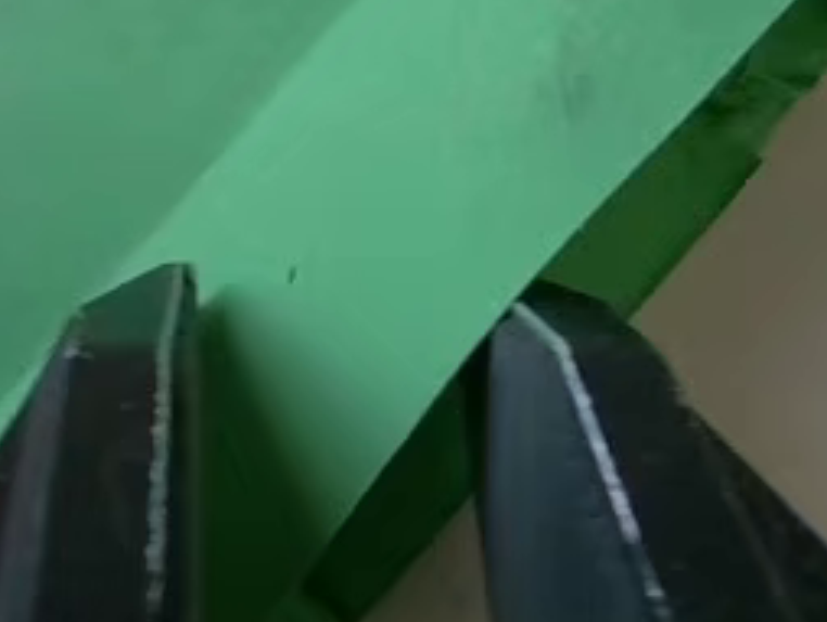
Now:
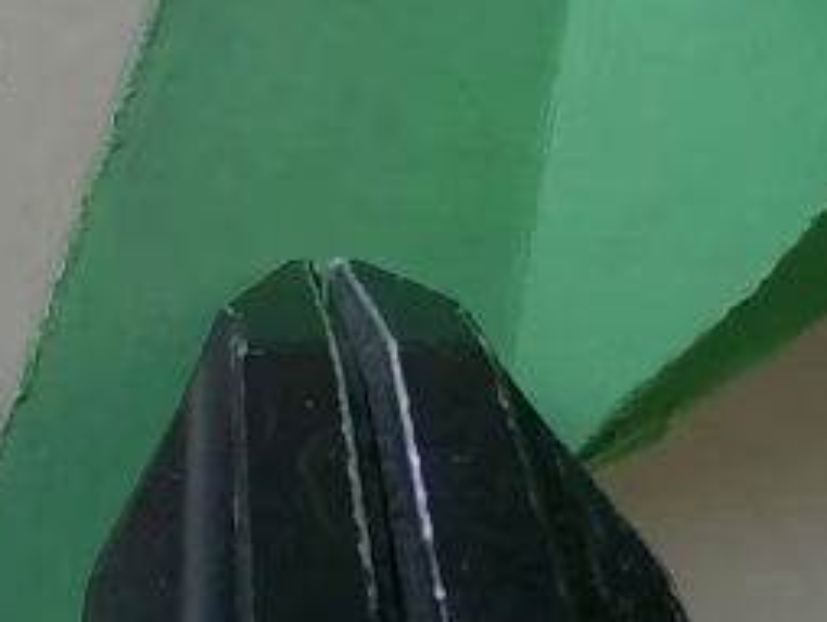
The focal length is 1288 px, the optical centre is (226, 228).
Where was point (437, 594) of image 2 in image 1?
on the gripper
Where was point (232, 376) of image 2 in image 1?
on the gripper
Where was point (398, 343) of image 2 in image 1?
on the gripper
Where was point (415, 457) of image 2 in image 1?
on the gripper
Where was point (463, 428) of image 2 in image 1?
on the gripper
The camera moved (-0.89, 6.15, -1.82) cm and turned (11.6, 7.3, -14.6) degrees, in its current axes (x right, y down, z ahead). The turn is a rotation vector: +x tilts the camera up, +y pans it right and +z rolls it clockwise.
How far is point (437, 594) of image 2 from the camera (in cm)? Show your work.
Same point in image 1: it moves with the camera, so can't triangulate
Depth: about 6.2 cm
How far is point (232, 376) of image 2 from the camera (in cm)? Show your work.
Same point in image 1: it moves with the camera, so can't triangulate
Depth: about 7.7 cm
